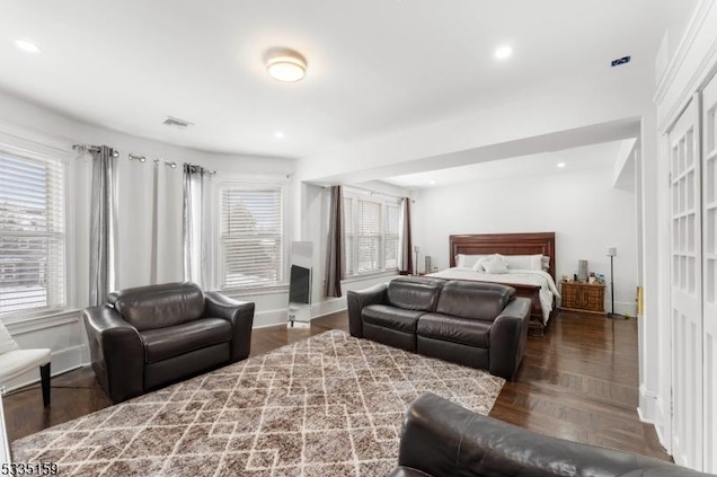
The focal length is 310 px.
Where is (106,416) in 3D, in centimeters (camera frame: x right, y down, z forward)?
(-191, 135, 235)

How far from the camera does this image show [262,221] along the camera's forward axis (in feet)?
16.2

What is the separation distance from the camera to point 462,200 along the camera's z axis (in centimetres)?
735

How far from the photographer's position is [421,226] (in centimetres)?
803

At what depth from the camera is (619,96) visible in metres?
2.43

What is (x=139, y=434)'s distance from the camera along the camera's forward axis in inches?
84.2

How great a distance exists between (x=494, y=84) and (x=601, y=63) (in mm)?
735

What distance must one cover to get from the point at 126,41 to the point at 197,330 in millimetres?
2455

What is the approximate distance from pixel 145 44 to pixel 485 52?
2.33 meters

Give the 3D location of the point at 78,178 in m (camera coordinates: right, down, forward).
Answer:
(-3.08, -0.66, 3.39)

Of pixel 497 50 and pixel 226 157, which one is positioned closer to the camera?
pixel 497 50

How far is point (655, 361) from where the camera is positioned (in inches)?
89.6

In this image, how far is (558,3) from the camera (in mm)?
1720

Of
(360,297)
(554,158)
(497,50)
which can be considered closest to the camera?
(497,50)

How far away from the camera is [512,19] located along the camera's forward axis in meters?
1.84

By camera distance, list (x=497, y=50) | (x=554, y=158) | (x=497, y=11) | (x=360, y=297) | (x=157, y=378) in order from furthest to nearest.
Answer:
(x=554, y=158) > (x=360, y=297) > (x=157, y=378) > (x=497, y=50) > (x=497, y=11)

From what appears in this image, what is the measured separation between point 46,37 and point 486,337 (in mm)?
4186

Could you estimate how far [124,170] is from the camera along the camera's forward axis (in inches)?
148

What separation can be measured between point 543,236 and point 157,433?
6.71 m

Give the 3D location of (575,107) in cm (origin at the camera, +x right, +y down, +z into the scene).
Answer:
(185, -111, 262)

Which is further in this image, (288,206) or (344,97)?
(288,206)

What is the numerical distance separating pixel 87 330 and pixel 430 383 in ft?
10.7
